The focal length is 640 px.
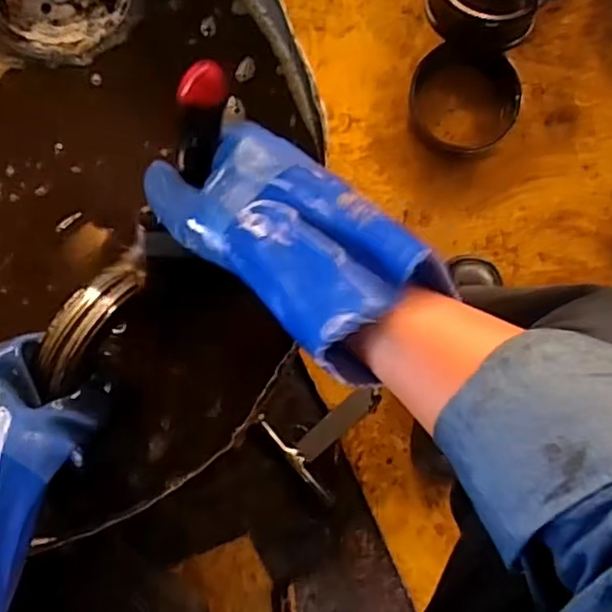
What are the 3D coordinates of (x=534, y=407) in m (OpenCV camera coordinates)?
(0.095, 0.042, 0.261)

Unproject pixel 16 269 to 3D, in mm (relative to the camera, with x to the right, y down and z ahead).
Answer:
(-215, -26, 490)

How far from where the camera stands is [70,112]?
500mm

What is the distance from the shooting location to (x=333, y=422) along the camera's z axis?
746 millimetres

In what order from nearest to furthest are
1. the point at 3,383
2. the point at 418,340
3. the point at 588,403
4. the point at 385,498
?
1. the point at 588,403
2. the point at 418,340
3. the point at 3,383
4. the point at 385,498

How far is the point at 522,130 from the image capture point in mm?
766

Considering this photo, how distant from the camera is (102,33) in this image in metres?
0.500

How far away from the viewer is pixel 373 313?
0.305 meters

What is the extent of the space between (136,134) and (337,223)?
0.235m

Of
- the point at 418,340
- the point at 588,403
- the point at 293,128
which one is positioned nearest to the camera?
the point at 588,403

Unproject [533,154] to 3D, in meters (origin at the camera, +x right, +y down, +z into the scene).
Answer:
(0.269, -0.178, 0.766)

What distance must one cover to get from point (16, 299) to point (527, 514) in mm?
397

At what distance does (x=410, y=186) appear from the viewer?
0.779 m

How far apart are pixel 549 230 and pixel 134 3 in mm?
509

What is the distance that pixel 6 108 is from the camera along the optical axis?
503 mm

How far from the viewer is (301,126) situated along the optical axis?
0.498m

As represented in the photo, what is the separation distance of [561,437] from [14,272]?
40.7 cm

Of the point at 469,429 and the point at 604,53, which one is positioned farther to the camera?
the point at 604,53

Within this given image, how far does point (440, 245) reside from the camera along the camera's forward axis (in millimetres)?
776

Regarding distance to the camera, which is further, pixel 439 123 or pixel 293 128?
pixel 439 123

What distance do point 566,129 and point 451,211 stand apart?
15.9cm

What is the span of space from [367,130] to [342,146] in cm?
3.5

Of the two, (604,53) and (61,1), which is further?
(604,53)
